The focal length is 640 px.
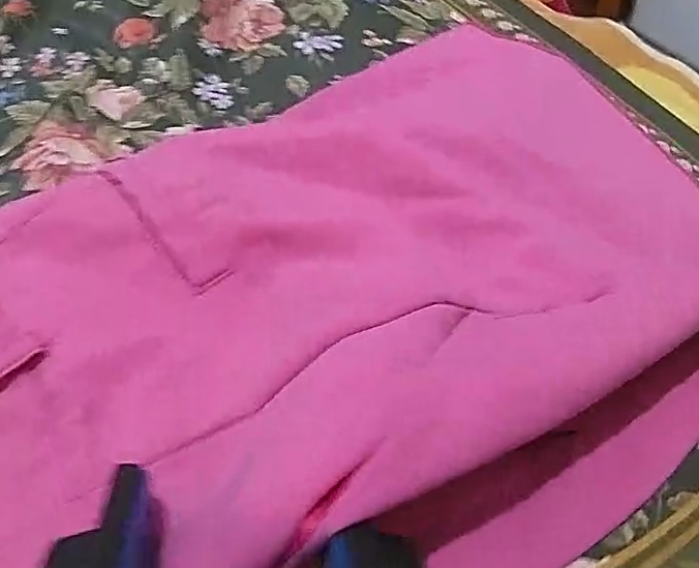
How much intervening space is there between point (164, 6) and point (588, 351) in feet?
1.172

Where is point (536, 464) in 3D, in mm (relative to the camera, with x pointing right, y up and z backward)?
(48, -44, -150)

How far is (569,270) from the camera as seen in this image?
0.193 m

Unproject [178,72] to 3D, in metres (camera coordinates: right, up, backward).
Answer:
(-0.097, 0.126, -0.351)

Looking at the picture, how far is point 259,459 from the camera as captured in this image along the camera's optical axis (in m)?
0.126

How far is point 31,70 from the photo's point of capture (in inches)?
13.34

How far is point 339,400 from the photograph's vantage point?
13.7 centimetres

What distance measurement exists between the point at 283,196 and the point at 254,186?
0.012m

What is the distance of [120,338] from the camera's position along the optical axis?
164 millimetres

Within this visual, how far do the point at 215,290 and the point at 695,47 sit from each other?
1503 mm

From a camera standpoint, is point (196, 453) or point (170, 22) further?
point (170, 22)

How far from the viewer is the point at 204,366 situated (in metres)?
0.159

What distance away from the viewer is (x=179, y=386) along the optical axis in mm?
154

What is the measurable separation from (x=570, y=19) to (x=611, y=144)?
26.0 centimetres

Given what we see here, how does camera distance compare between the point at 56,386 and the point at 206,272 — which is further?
the point at 206,272

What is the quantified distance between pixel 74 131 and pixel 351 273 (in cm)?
19.1

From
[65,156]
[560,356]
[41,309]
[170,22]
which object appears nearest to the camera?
[560,356]

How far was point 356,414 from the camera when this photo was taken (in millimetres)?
132

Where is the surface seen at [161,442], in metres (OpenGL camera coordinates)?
(-0.044, -0.037, -0.142)

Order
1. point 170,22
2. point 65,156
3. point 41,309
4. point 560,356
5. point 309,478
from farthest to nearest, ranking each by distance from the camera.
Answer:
point 170,22 > point 65,156 > point 41,309 > point 560,356 > point 309,478

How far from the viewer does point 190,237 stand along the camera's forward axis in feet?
0.620

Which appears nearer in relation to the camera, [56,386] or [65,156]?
[56,386]

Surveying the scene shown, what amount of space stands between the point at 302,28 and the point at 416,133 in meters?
0.198
